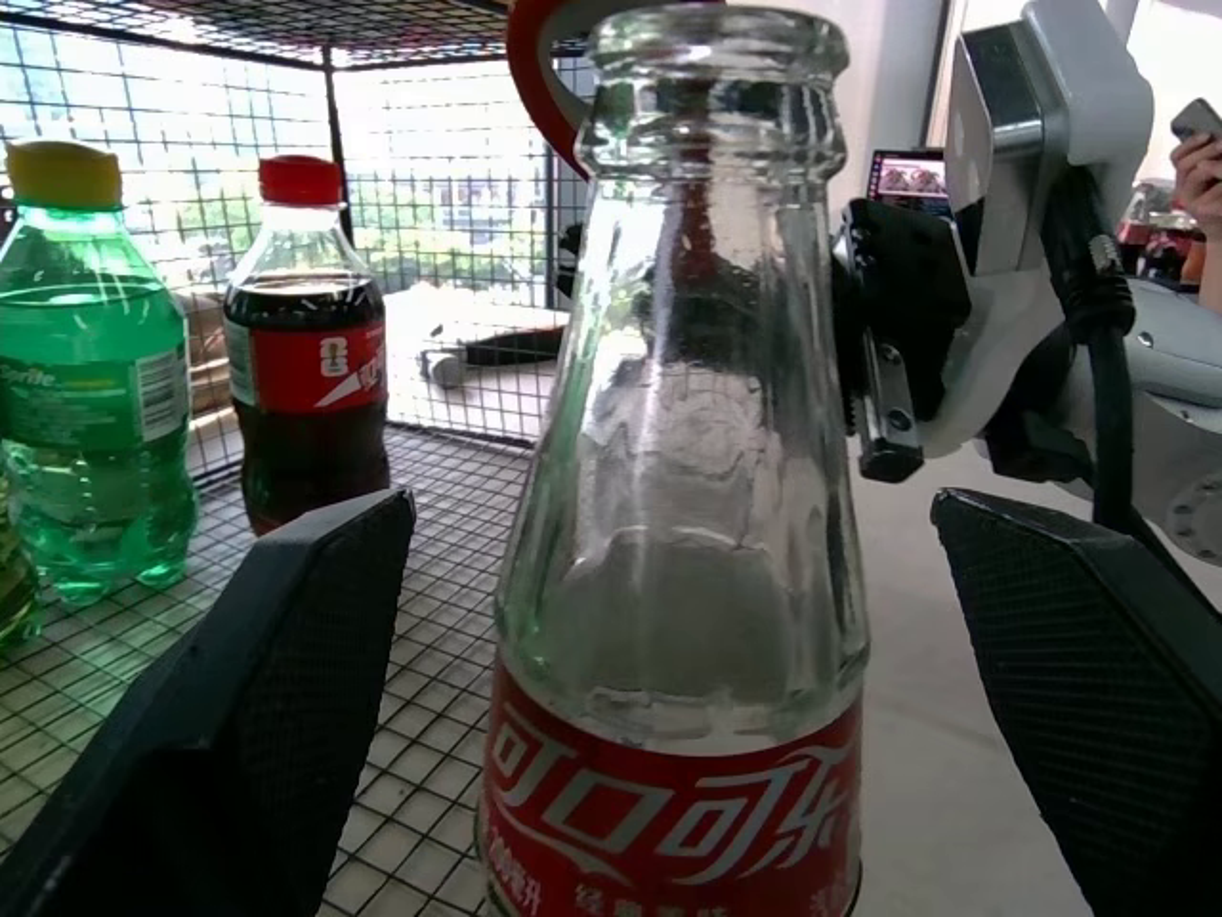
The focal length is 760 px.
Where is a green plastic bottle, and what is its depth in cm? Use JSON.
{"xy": [96, 409], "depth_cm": 24.4}
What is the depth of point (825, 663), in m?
0.090
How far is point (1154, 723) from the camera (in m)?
0.062
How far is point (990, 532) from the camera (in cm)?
8.8
